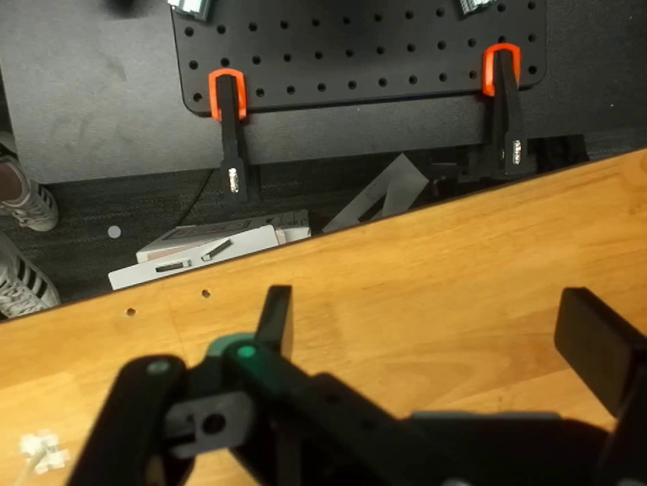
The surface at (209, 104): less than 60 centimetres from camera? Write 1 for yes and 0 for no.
1
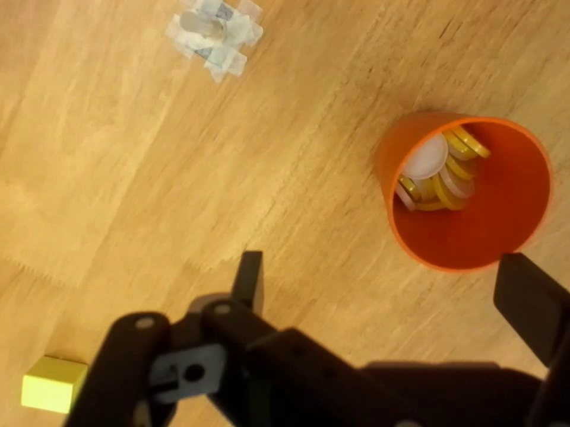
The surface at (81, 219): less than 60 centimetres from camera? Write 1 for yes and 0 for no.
1
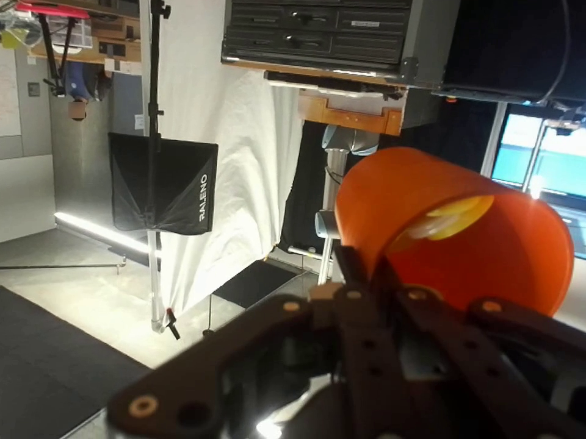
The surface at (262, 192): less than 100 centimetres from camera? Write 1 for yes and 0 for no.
0
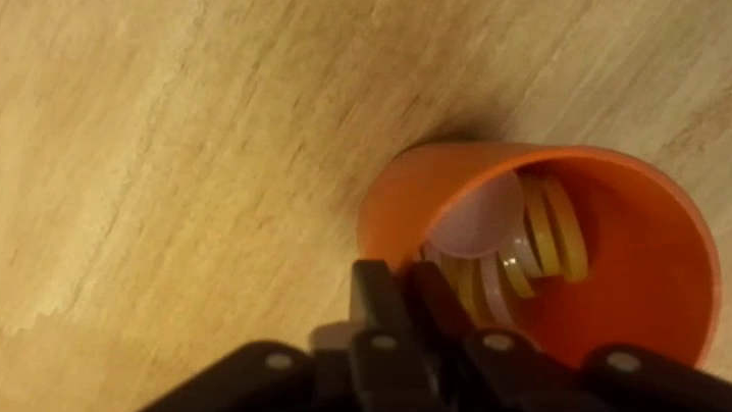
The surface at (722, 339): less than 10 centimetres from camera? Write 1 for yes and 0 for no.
0
